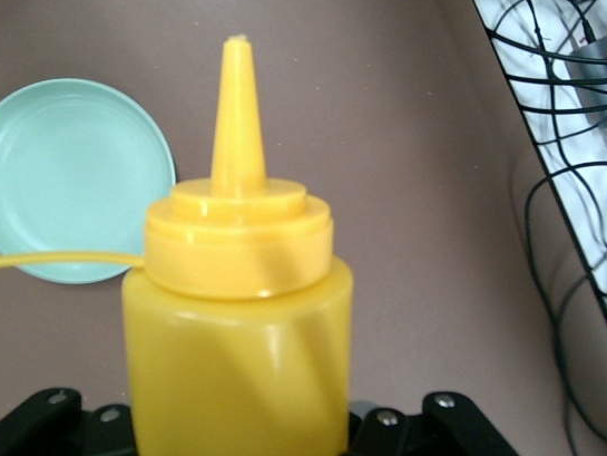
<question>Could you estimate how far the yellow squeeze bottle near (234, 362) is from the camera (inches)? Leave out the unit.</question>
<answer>2.9</answer>
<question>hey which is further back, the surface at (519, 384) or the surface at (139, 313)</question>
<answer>surface at (519, 384)</answer>
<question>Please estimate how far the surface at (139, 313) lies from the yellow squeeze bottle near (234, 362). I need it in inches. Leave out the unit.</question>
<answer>0.8</answer>
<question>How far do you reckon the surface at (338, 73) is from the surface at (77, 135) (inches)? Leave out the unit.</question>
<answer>10.9</answer>
